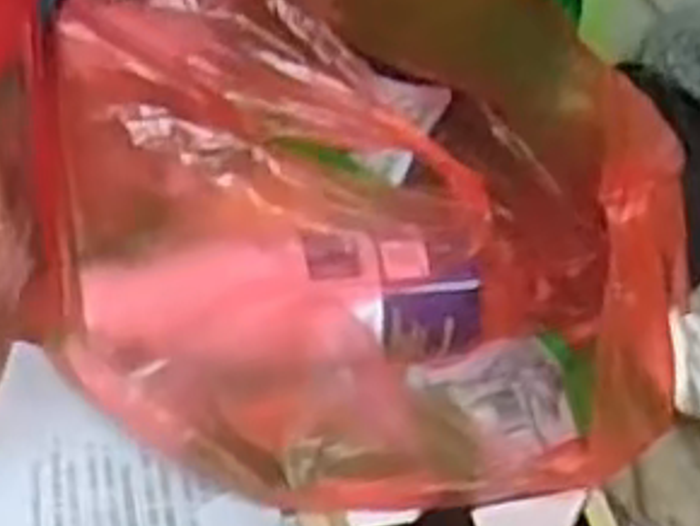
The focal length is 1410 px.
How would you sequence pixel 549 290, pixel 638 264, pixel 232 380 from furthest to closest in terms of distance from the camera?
1. pixel 549 290
2. pixel 232 380
3. pixel 638 264

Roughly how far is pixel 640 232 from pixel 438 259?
129mm

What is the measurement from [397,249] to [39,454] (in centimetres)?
16.5

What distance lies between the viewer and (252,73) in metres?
0.558

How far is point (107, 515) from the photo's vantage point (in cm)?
53.4

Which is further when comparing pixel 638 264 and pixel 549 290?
pixel 549 290

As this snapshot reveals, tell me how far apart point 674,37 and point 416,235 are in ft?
0.728

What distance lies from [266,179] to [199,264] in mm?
47

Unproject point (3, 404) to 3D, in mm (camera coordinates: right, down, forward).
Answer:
(-136, 55, 550)

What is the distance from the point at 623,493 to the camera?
21.69 inches

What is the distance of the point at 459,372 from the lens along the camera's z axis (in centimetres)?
59.2

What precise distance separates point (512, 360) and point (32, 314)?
19.8 cm

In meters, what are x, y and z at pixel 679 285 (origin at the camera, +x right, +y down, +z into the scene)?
(0.129, 0.009, 0.556)

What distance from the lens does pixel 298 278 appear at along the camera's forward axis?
1.826ft

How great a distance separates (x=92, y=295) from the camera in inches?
21.36

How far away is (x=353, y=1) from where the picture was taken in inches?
24.49

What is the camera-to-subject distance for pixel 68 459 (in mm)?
546

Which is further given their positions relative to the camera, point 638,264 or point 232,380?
point 232,380

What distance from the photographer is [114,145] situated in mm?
581

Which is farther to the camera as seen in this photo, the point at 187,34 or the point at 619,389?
the point at 187,34

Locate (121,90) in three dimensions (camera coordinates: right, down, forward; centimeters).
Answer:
(-9.2, -7.0, 57.5)

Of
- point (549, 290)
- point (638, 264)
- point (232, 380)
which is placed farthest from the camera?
point (549, 290)

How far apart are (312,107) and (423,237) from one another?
74mm
